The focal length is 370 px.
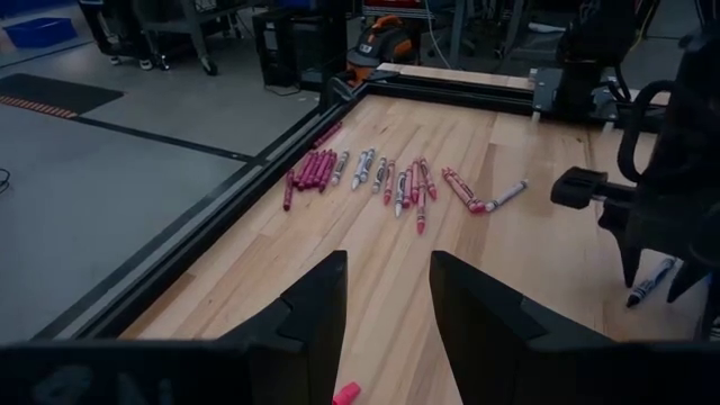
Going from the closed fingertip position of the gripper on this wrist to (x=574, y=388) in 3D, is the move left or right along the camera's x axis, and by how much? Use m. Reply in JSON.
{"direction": "right", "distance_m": 0.018}

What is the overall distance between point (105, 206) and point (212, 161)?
1.908 feet

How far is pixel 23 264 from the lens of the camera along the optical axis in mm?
1536

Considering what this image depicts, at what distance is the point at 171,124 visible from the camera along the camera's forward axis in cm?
252.2

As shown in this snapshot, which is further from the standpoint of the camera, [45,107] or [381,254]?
[45,107]

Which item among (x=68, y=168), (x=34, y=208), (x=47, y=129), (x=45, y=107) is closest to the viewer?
(x=34, y=208)

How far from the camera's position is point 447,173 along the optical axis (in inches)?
19.10

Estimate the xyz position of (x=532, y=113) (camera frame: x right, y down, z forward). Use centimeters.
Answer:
(28.7, -15.6, 60.9)

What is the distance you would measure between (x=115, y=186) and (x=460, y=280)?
7.647 ft

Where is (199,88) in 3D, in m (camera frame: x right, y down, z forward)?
(-1.362, -0.986, 3.036)

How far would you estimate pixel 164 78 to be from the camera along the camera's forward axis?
10.690 feet

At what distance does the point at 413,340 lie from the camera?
0.997ft

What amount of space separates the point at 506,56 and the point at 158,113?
271.6cm

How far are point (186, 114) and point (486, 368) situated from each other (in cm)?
297.4

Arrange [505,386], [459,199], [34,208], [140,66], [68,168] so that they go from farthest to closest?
[140,66]
[68,168]
[34,208]
[459,199]
[505,386]

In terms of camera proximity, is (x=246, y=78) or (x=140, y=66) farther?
(x=140, y=66)

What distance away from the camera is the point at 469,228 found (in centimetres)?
40.7

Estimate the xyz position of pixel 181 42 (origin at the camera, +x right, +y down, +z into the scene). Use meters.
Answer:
(-1.767, -1.602, 3.535)

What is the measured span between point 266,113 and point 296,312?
8.954 ft

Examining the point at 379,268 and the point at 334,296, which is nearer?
the point at 334,296

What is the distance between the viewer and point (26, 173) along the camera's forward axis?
209.1 centimetres

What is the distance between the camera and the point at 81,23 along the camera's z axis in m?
4.48

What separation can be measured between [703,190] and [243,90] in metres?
3.11

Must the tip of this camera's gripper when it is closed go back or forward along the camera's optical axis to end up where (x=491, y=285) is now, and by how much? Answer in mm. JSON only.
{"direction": "back", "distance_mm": 28}

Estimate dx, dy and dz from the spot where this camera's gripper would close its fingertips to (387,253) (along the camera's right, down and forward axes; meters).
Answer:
(0.016, 0.031, 0.273)

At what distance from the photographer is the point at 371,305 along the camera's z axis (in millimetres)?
332

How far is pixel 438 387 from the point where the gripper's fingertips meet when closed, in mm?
207
